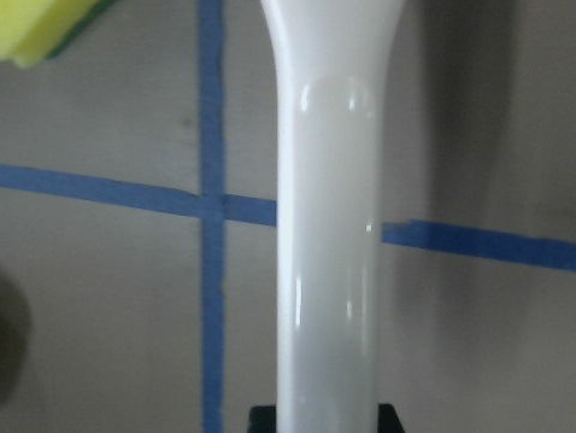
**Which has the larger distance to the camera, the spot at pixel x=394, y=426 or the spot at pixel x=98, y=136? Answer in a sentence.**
It would be the spot at pixel x=98, y=136.

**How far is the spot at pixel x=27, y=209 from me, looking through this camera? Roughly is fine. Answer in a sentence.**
I'd say 227 mm.

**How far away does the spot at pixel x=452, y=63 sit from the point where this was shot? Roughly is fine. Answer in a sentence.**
The depth is 166 mm.

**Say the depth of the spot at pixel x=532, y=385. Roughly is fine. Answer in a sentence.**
It's about 193 mm away.

